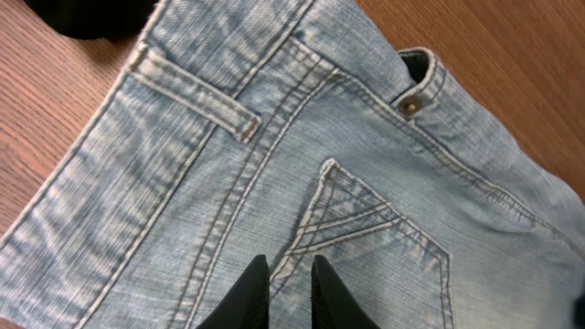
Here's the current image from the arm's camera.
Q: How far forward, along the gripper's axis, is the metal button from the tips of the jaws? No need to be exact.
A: approx. 10 cm
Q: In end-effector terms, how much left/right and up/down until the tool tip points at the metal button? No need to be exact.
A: 7 cm to the right, 3 cm up
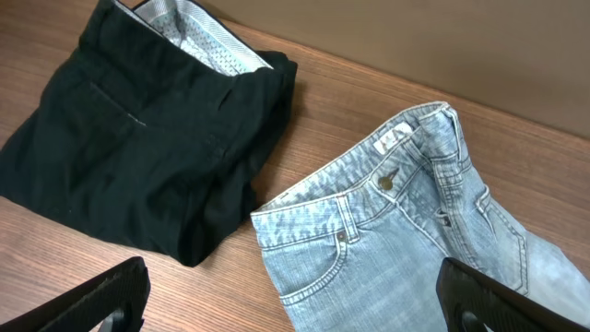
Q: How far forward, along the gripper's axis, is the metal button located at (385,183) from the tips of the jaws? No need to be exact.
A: approx. 23 cm
